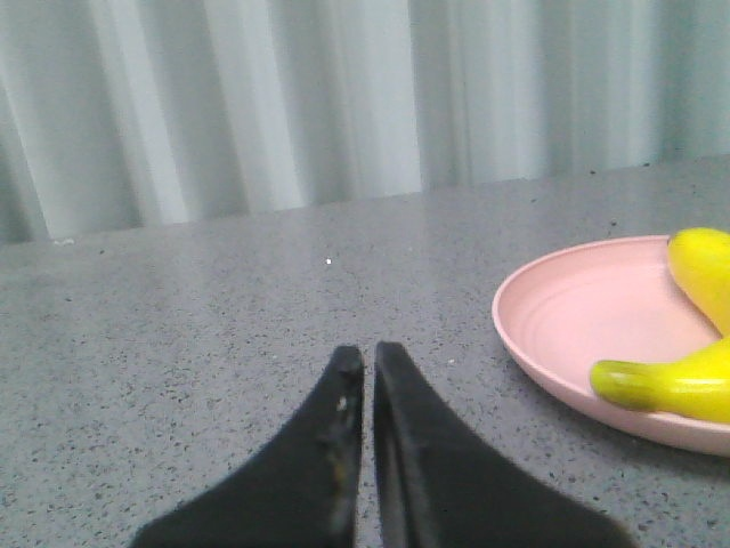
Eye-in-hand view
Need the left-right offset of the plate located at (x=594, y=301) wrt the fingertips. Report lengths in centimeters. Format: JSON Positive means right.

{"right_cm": 14.9}

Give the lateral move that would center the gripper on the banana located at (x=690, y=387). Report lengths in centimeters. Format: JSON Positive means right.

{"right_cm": 12.1}

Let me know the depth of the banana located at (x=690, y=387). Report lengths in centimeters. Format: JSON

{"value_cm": 20.9}

